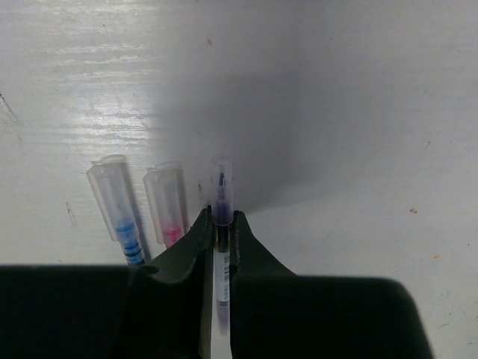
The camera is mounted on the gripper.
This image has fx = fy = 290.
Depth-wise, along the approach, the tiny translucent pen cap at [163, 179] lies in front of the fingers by 5 millimetres.
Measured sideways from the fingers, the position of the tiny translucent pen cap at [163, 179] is 29 millimetres left.
